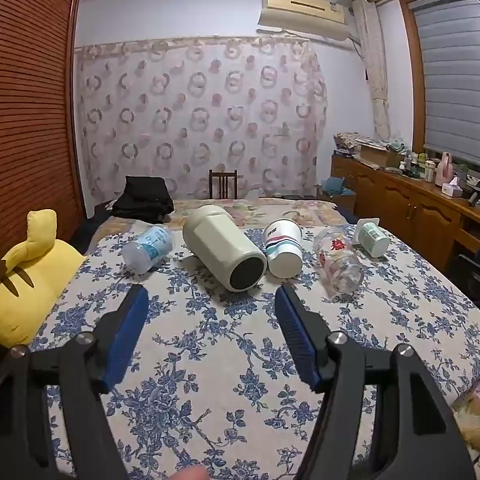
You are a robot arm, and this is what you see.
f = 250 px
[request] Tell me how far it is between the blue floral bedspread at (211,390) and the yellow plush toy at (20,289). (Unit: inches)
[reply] The yellow plush toy at (20,289) lies at a distance from the blue floral bedspread at (211,390) of about 20.8in.
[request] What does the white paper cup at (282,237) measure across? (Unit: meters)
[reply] The physical width of the white paper cup at (282,237) comes out to 0.057m.
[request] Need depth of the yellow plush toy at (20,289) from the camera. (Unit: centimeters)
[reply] Measured from the camera, the yellow plush toy at (20,289) is 44.5cm away.
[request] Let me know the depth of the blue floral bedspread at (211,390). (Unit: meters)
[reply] The blue floral bedspread at (211,390) lies at roughly 0.194m from the camera.
